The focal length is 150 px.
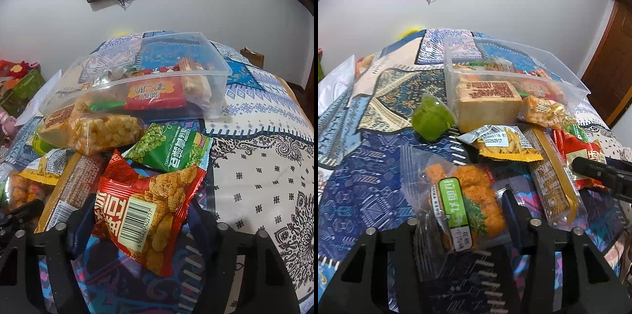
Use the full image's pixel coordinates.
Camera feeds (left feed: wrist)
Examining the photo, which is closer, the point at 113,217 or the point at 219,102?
the point at 113,217

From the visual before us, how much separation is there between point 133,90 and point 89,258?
6.67 inches

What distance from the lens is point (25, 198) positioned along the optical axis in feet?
0.397

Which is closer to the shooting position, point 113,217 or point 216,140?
point 113,217

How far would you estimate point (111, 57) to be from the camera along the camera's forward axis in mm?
271

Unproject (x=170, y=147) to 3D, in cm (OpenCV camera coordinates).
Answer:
(1.2, -0.9, 13.8)

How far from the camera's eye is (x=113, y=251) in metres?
0.098

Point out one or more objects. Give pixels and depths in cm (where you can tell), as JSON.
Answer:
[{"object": "red snack packet", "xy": [145, 212], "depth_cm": 9.1}, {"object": "puffed-corn pack", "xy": [106, 131], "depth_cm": 12.9}, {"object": "clear plastic bin", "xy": [217, 63]}, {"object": "green pea pack", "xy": [169, 147], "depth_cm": 13.8}, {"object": "green box", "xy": [26, 87], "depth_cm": 92.2}]

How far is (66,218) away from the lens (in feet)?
0.326

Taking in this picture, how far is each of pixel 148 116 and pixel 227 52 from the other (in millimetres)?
378

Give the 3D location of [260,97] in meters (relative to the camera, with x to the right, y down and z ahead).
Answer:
(0.167, -0.093, 0.181)

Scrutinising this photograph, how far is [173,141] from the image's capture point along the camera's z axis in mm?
141

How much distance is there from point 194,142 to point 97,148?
0.295ft

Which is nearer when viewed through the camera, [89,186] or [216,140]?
[89,186]

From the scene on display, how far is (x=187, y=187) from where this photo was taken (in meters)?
0.104

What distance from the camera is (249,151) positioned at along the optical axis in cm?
13.9

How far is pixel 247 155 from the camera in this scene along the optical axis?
0.441 feet

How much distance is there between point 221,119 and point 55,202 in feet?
0.671
